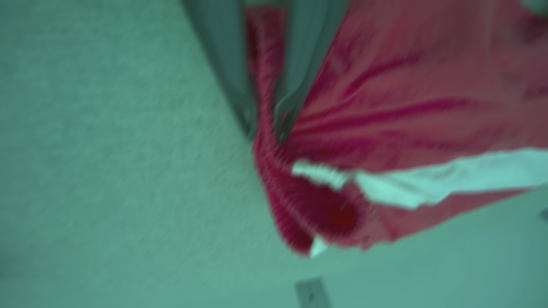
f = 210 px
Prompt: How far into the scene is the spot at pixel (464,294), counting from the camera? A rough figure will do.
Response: 54cm

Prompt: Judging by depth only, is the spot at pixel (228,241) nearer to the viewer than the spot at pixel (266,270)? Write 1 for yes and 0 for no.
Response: 1

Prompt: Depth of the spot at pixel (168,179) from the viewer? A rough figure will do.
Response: 12cm

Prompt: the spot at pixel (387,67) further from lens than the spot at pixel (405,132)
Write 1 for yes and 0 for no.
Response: 0

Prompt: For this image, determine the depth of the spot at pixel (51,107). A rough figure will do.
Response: 9cm

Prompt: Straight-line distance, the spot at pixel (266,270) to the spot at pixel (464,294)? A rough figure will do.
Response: 66cm

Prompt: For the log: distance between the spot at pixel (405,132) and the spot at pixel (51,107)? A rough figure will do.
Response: 18cm

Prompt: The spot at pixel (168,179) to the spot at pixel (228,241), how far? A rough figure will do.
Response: 8cm

